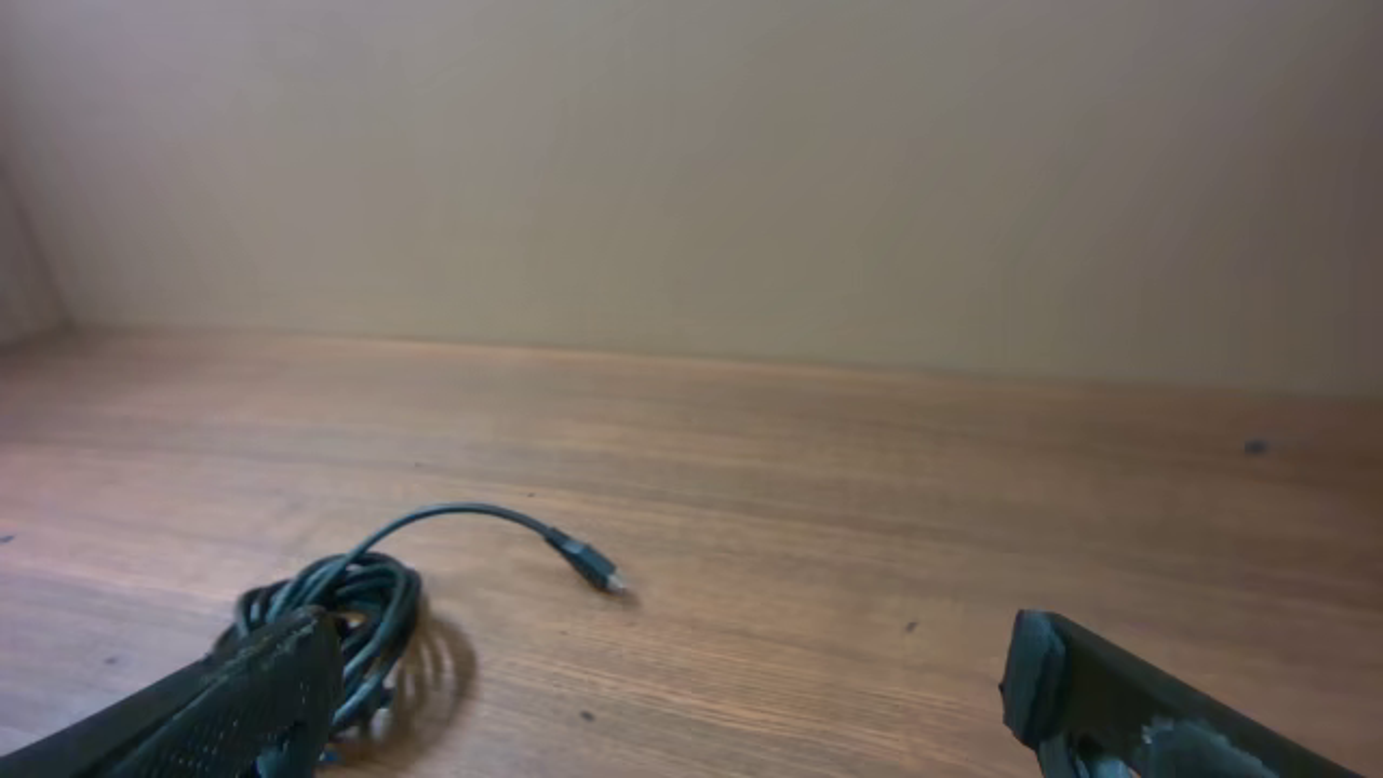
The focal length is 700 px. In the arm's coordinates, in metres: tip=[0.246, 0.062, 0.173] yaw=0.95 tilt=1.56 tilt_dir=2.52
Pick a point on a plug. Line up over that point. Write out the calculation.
Plug: at (588, 565)
Spot straight below the gripper: below the image
Error right in the image ≈ -0.061 m
Error up in the image ≈ 0.224 m
Image right, in the arm's axes = (cos(yaw), sin(yaw)) = (cos(0.95), sin(0.95)) = (0.582, 0.813)
Image up, in the arm's axes = (-sin(yaw), cos(yaw)) = (-0.813, 0.582)
Move = error right × image right + error up × image up = -0.061 × (0.582, 0.813) + 0.224 × (-0.813, 0.582) = (-0.218, 0.081) m
New position = tip + move = (0.246, 0.062) + (-0.218, 0.081) = (0.028, 0.143) m
Distance to move = √((-0.218)² + 0.081²) = 0.233 m
Lined up before moving (within 0.02 m)? 0.233 ≥ 0.02, so no
